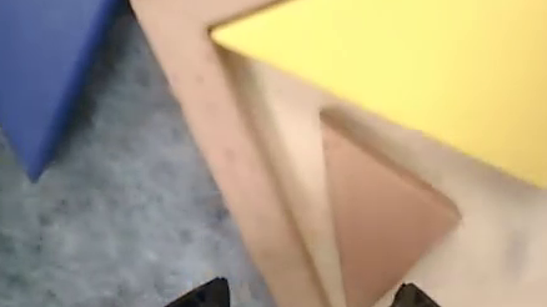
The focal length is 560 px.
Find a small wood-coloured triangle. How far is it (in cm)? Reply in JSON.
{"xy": [375, 211], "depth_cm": 11.2}
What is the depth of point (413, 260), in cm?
11.8
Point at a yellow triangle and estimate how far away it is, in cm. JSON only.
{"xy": [487, 35], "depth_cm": 9.2}
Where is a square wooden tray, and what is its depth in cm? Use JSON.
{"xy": [226, 122], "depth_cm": 10.1}
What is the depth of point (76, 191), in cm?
11.8
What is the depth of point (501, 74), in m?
0.10
